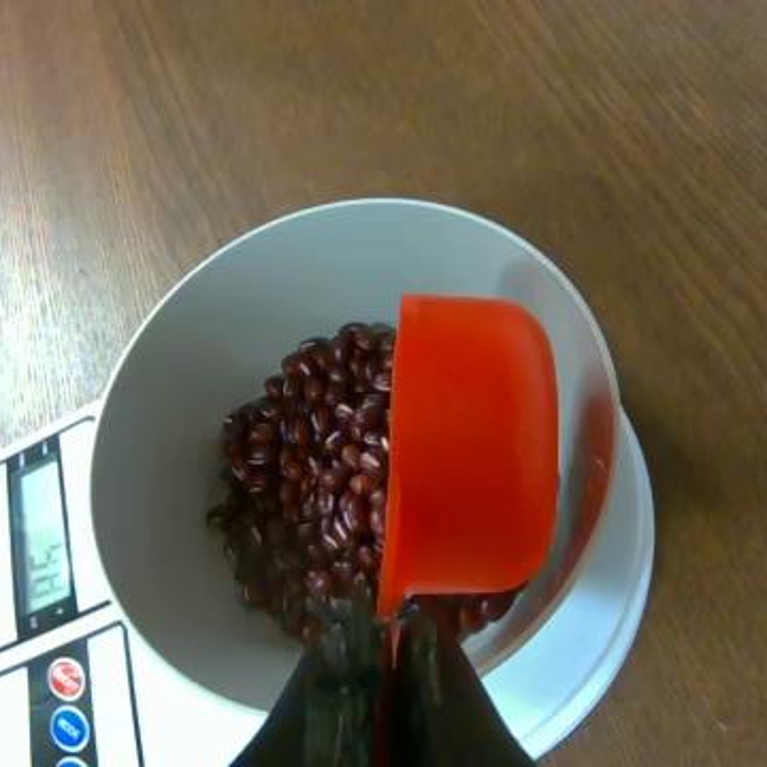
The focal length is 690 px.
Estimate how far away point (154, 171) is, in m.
0.322
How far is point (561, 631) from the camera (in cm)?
16.8
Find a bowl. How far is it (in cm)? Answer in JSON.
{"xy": [314, 273], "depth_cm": 19.0}
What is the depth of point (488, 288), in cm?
17.4
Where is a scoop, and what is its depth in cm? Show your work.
Position in the image: (476, 393)
Edges: (464, 592), (483, 298)
Size in pixels = √((483 − 464)² + (592 − 298)²) = 295 px
Physical size ≈ 5.1 cm
Depth = focal length × physical size ÷ size in pixels = 690 × 5.1 ÷ 295 = 11.9 cm
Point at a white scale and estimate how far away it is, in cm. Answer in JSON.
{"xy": [84, 704], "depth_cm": 20.5}
